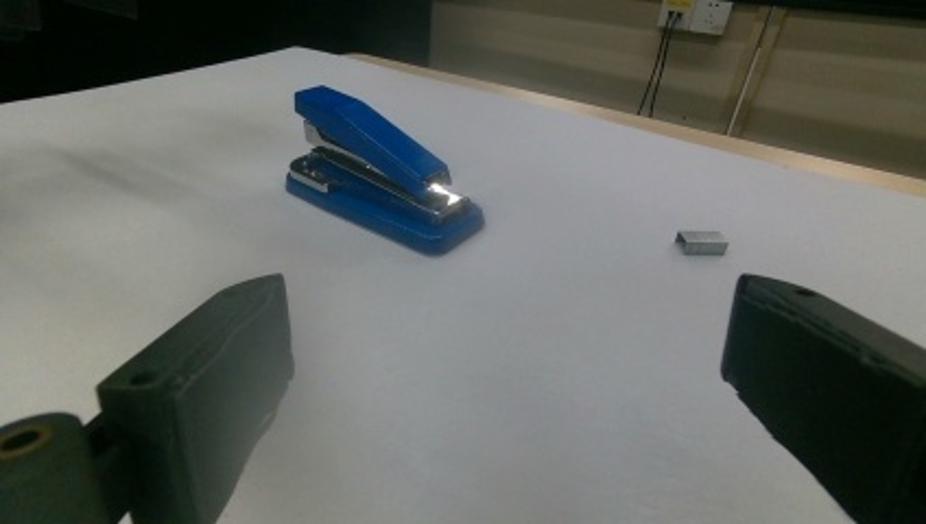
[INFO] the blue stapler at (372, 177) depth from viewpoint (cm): 28
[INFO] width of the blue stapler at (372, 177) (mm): 57
